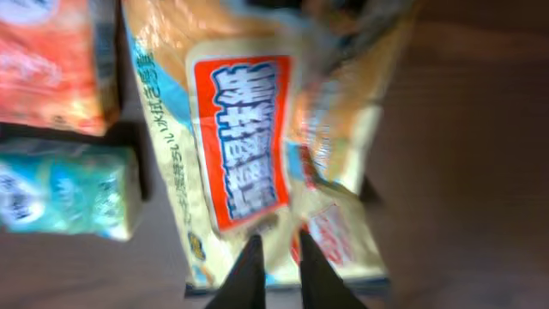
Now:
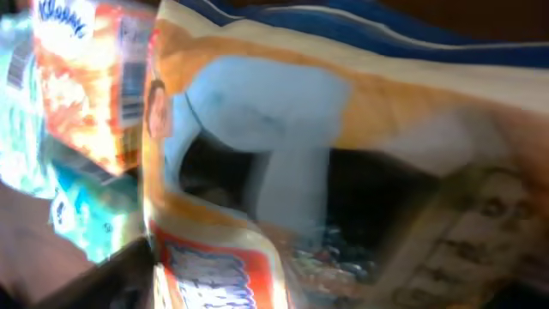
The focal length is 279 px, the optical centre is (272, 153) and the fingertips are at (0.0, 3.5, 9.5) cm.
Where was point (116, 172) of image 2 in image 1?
[97, 133]
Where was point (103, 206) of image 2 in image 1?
[92, 169]
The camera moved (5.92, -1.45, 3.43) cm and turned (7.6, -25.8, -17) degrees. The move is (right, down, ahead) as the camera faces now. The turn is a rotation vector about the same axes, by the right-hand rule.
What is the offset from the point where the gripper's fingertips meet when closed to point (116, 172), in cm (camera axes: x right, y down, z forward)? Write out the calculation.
In image 1: (97, 133)
Lens distortion: small
Corrected for the turn = (97, 133) rotated by (-7.6, 25.8, 17) degrees = (246, 145)
Disparity in x = 246 - 116 = 130 px
Pixels from centre = 246 - 272 = -26 px
Depth = (focal length · move right - pixels from centre · move ahead) / disparity = (279 · 5.92 - (-26) · 3.43) / 130 = (1651.68 - (-89.18)) / 130 = 1740.86 / 130 = 13.4 cm
Right of the camera = (x - centre x) · depth / focal length = (116 - 272) · 13.4 / 279 = -7.5 cm
Down from the camera = (y - centre y) · depth / focal length = (172 - 153) · 13.4 / 279 = 0.9 cm
Offset = (right, down, depth) - fingertips = (-7.5, 0.9, 13.4) - (0.0, 3.5, 9.5) = (-7.5, -2.6, 3.9) cm
Is that point where the fingertips would close? no
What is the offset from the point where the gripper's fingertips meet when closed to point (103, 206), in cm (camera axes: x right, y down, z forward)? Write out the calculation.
In image 1: (92, 169)
Lens distortion: small
Corrected for the turn = (92, 169) rotated by (-7.6, 25.8, 17) degrees = (233, 173)
Disparity in x = 233 - 103 = 130 px
Pixels from centre = 233 - 272 = -39 px
Depth = (focal length · move right - pixels from centre · move ahead) / disparity = (279 · 5.92 - (-39) · 3.43) / 130 = (1651.68 - (-133.77)) / 130 = 1785.45 / 130 = 13.7 cm
Right of the camera = (x - centre x) · depth / focal length = (103 - 272) · 13.7 / 279 = -8.3 cm
Down from the camera = (y - centre y) · depth / focal length = (206 - 153) · 13.7 / 279 = 2.6 cm
Offset = (right, down, depth) - fingertips = (-8.3, 2.6, 13.7) - (0.0, 3.5, 9.5) = (-8.3, -0.9, 4.2) cm
Is that point where the fingertips would close? no
